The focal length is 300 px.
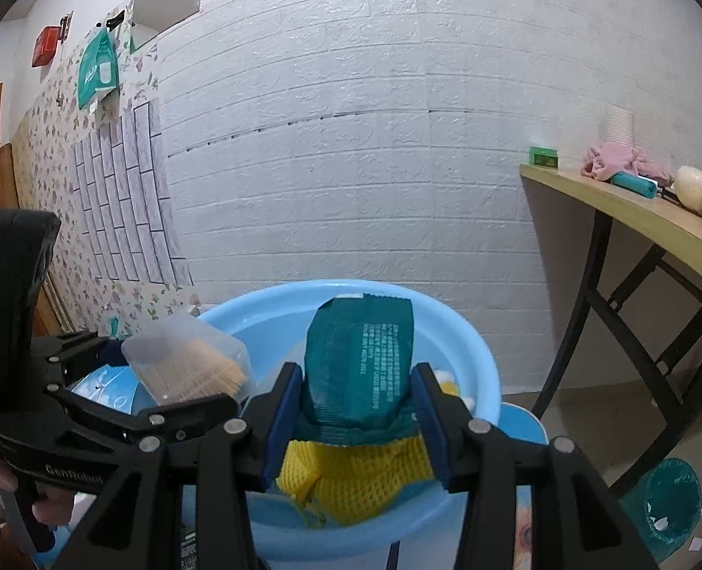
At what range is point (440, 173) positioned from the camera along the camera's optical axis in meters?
0.57

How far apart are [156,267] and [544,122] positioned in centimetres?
116.1

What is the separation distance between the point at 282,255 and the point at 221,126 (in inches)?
14.44

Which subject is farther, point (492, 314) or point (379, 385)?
point (492, 314)

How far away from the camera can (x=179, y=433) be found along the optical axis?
0.10 m

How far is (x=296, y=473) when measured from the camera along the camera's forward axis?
133mm

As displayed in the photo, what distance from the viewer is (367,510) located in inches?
4.06

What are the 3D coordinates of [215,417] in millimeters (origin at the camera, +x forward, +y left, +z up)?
(125, 67, -65)

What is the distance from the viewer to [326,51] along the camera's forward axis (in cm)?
48.7

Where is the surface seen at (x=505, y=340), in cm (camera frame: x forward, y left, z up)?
(71.5, -41.4, -14.8)

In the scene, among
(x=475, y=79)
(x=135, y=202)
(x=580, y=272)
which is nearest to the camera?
(x=475, y=79)

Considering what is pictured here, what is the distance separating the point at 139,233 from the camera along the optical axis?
80.1 centimetres

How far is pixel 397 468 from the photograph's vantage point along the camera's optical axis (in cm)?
11.4

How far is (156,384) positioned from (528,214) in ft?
2.27

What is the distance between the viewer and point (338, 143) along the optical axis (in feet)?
1.91

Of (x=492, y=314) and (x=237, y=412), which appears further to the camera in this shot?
(x=492, y=314)

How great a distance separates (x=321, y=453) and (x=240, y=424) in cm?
7.4

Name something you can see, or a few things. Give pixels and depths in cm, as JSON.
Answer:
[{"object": "crinkled teal foil packet", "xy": [364, 357], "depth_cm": 12.3}]
